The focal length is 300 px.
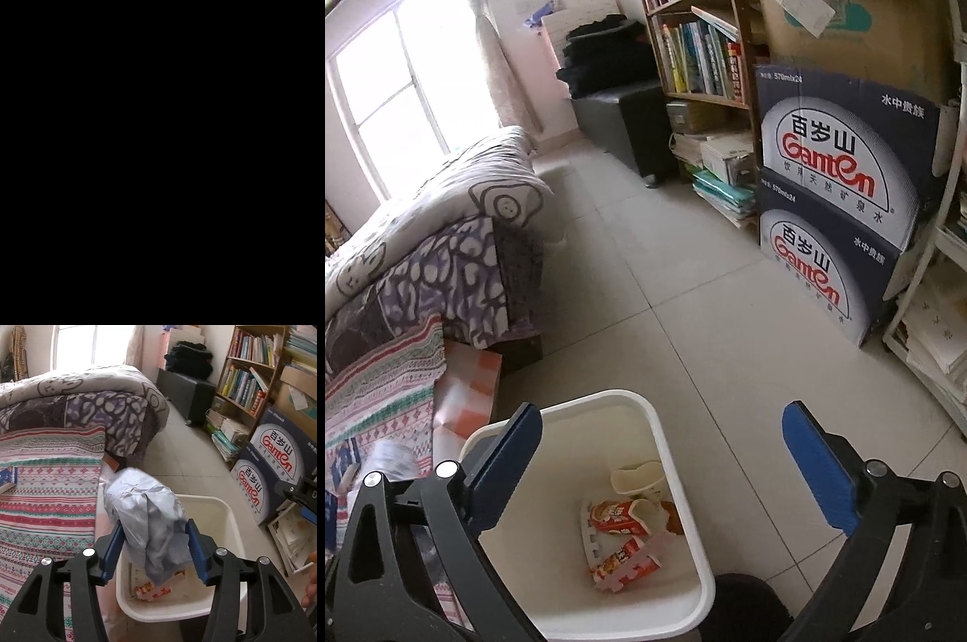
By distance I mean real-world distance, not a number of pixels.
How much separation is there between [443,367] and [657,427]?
13.62 inches

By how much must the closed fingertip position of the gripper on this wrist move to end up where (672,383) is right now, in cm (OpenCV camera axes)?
(4.2, 8.0, 43.4)

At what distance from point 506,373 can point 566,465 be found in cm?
39.6

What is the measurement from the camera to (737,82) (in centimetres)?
48.4

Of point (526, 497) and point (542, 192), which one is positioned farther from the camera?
point (542, 192)

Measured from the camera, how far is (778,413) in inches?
18.57

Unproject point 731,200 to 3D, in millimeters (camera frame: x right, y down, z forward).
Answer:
(210, -298, 691)

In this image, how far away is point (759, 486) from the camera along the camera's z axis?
1.332 feet

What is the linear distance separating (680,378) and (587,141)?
6.674 ft

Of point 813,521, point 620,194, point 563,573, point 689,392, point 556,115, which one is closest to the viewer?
point 563,573

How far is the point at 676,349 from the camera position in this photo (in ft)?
2.003

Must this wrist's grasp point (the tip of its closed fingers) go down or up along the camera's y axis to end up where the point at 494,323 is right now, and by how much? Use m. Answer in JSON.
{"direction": "up", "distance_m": 0.034}

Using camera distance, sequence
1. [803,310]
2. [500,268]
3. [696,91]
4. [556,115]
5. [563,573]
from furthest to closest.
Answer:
1. [556,115]
2. [696,91]
3. [803,310]
4. [500,268]
5. [563,573]

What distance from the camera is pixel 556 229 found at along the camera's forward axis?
590 mm

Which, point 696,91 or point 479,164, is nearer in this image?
point 479,164

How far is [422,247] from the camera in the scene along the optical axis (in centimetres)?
44.0

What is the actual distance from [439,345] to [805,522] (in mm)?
635

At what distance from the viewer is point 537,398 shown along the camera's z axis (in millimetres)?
613

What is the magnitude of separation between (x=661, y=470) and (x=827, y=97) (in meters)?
0.607

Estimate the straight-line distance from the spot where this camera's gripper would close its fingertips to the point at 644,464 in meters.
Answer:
0.316

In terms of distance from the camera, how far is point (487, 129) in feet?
5.976

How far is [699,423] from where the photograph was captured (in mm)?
501

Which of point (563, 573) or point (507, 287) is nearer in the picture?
point (563, 573)

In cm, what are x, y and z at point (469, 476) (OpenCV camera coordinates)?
(-5.0, 4.3, 6.6)

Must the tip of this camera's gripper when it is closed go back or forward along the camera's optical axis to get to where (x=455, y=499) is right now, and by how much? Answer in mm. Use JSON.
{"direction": "back", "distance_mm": 71}

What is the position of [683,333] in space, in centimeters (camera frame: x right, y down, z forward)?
(7.6, 2.7, 63.1)

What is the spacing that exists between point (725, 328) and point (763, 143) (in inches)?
15.81
